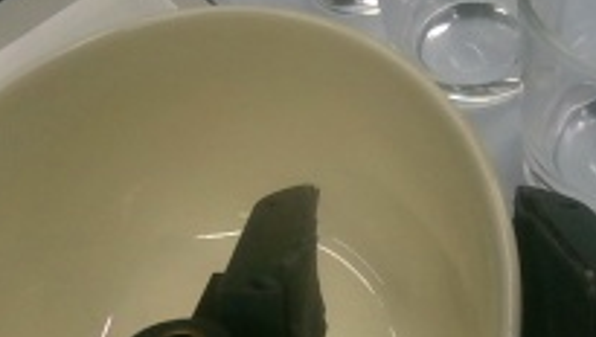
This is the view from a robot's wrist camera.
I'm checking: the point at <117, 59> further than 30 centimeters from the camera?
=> Nope.
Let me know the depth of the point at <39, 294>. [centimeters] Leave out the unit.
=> 16.0
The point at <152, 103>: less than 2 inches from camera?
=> Nope.
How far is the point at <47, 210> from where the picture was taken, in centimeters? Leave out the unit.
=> 15.5
